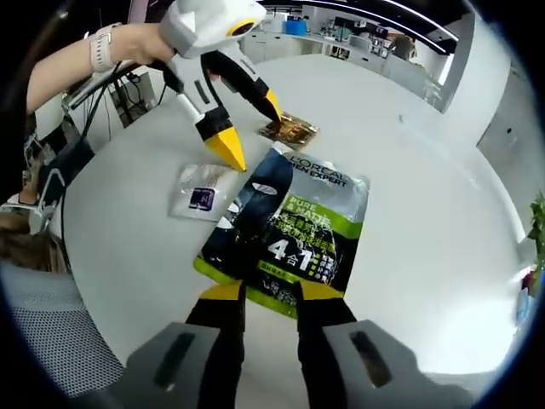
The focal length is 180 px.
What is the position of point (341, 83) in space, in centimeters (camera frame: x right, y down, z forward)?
(18.6, -32.1, 37.2)

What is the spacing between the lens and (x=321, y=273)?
12.4cm

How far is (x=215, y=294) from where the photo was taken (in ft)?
0.294

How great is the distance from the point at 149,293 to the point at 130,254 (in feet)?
0.142

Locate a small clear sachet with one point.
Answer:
[203, 192]

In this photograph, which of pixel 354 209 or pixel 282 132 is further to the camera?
pixel 282 132

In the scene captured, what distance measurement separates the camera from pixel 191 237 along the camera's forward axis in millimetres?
138

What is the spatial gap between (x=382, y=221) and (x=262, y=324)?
0.464 ft

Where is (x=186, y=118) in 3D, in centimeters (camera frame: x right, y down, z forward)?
(-13.2, -13.3, 23.5)

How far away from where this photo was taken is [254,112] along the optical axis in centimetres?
24.4

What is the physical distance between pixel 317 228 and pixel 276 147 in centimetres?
10.3

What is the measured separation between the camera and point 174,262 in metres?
0.126

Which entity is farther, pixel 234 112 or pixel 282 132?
pixel 234 112

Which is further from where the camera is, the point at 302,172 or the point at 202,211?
the point at 302,172

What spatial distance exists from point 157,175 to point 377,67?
214.7 centimetres

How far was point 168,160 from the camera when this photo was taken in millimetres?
185

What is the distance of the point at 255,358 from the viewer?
0.091 m

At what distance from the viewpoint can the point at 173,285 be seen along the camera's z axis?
11.5cm
